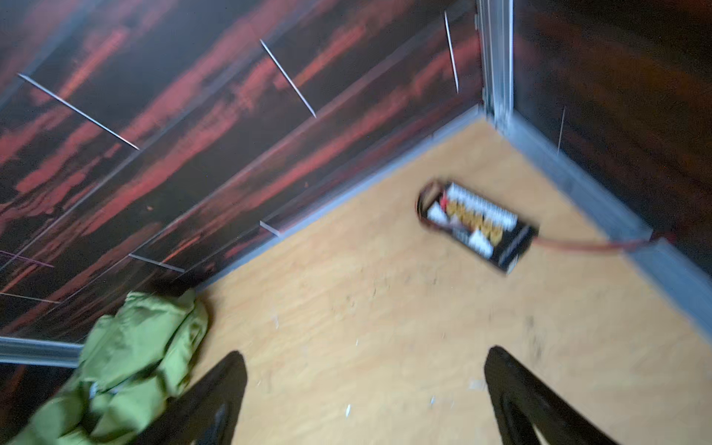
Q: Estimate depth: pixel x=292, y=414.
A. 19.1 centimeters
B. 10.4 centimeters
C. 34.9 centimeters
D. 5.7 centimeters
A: C. 34.9 centimeters
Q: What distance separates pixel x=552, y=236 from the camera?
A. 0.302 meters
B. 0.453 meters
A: A. 0.302 meters
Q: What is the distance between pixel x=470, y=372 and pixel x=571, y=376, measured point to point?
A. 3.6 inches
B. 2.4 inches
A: A. 3.6 inches
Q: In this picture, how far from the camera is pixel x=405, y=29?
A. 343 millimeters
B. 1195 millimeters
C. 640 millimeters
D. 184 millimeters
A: A. 343 millimeters
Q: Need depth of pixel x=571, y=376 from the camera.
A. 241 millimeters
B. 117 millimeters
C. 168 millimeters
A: A. 241 millimeters
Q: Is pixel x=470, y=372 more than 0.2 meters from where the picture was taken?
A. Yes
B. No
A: A. Yes
